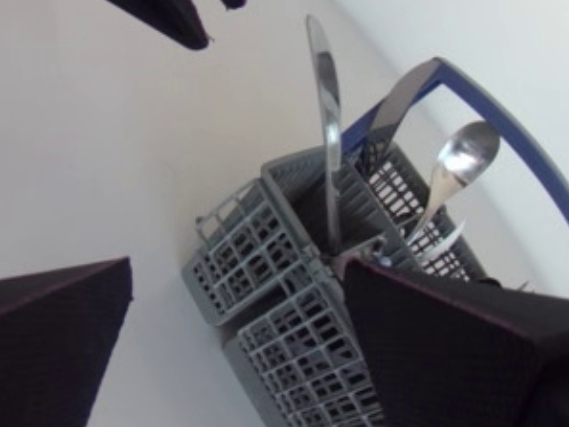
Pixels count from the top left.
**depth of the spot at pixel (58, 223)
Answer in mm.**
262

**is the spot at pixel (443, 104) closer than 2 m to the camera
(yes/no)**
Yes.

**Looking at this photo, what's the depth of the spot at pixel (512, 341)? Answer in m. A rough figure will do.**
0.05

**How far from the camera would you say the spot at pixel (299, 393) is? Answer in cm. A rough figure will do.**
23

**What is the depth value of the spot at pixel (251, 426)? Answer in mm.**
264

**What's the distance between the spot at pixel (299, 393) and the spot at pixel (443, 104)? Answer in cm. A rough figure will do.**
66

